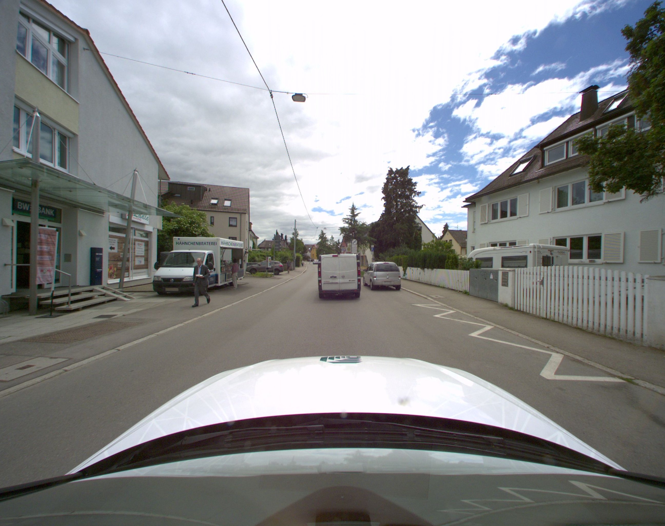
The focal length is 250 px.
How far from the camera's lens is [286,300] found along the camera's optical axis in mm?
10666

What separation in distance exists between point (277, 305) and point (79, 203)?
839cm

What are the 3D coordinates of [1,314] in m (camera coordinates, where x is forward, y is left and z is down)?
(6.69, 9.02, 1.41)

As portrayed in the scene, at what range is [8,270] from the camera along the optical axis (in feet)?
22.4

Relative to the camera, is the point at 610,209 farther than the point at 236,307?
Yes

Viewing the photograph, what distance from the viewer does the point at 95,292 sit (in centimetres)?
897

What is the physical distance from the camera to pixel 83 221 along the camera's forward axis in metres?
9.64

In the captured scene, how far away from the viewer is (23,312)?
23.0 feet

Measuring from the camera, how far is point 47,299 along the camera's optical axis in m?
7.20

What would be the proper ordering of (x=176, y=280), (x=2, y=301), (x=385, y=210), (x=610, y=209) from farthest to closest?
1. (x=385, y=210)
2. (x=610, y=209)
3. (x=176, y=280)
4. (x=2, y=301)

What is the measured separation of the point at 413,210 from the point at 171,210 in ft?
91.3

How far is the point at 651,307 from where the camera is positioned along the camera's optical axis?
15.3ft

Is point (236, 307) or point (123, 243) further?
point (123, 243)

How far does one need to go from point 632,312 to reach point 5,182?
15.1m

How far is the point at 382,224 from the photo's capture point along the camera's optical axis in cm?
3181

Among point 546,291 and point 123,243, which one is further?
point 123,243

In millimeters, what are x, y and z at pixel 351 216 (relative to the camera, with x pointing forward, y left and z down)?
(30315, -1770, -5353)

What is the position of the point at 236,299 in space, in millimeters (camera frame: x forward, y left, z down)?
(10678, 4336, 1616)

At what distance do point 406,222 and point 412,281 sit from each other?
14.3 metres

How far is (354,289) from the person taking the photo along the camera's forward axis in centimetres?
1024

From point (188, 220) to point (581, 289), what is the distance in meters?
26.8

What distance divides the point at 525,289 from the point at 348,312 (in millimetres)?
5743

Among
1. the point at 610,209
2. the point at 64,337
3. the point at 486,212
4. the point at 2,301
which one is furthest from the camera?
the point at 486,212
